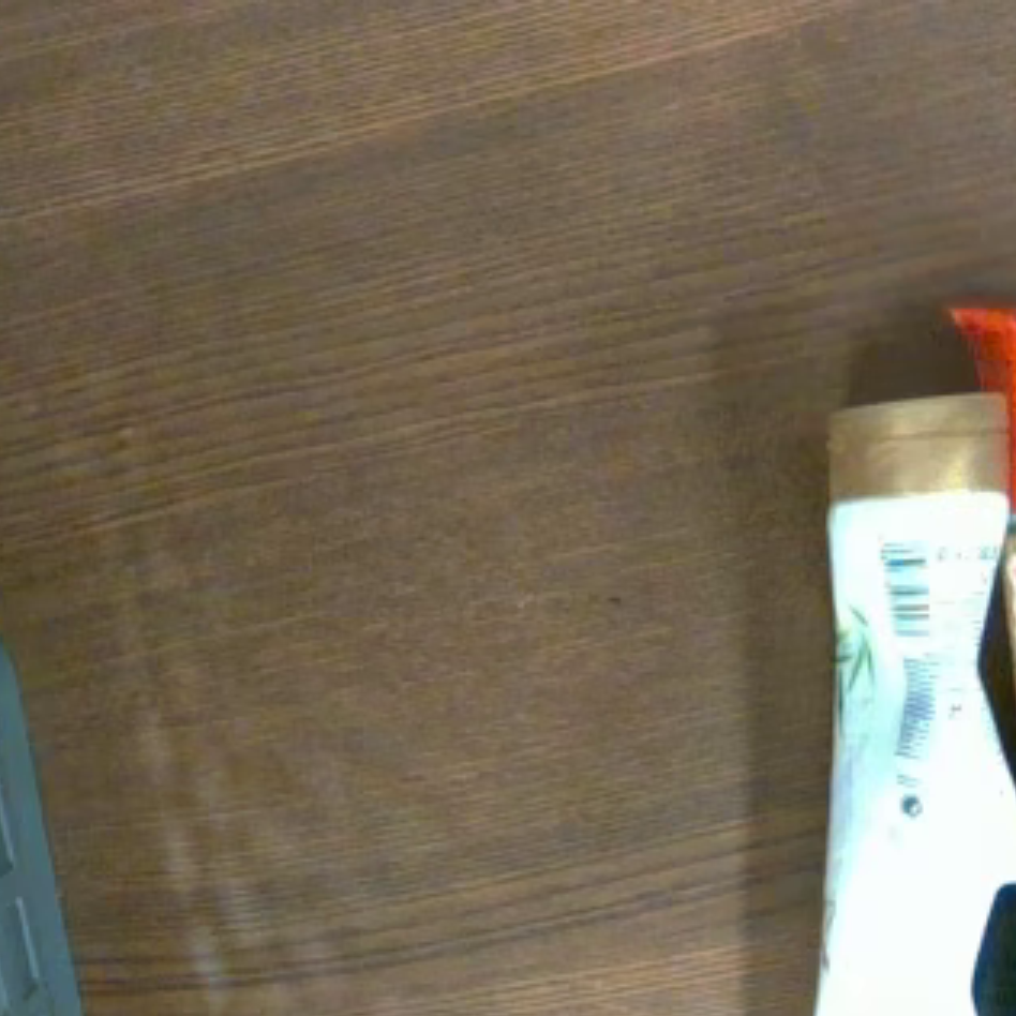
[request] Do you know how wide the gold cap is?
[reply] Roughly 1.0in.
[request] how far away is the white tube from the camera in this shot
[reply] Roughly 11.6in.
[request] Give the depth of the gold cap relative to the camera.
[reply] Roughly 11.5in.
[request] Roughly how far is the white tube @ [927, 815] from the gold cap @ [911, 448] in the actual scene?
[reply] Roughly 4.1in.
